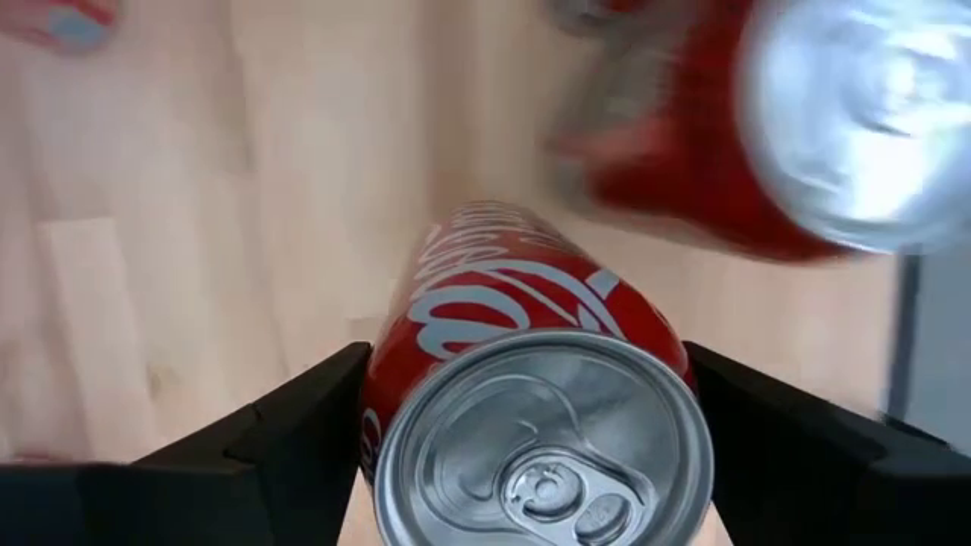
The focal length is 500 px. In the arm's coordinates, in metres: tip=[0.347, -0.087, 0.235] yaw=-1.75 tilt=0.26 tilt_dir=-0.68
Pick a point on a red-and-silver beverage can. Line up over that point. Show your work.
Red-and-silver beverage can: pixel (537, 445)
Going straight down, the gripper lands at: (531, 359)
Gap right in the picture ≈ -0.007 m
Gap up in the picture ≈ -0.003 m
Picture right, in the arm's axes = (cos(yaw), sin(yaw)) = (cos(-1.75), sin(-1.75)) = (-0.178, -0.984)
Picture up, in the arm's axes = (-sin(yaw), cos(yaw)) = (0.984, -0.178)
Move = gap right × picture right + gap up × picture up = -0.007 × (-0.178, -0.984) + (-0.003) × (0.984, -0.178) = (-0.002, 0.007) m
Goal = tip + move = (0.347, -0.087) + (-0.002, 0.007) = (0.345, -0.080) m
Length of the move = √((-0.002)² + 0.007²) = 0.007 m
Lined up before the move (within 0.02 m)? 0.007 < 0.02, so yes
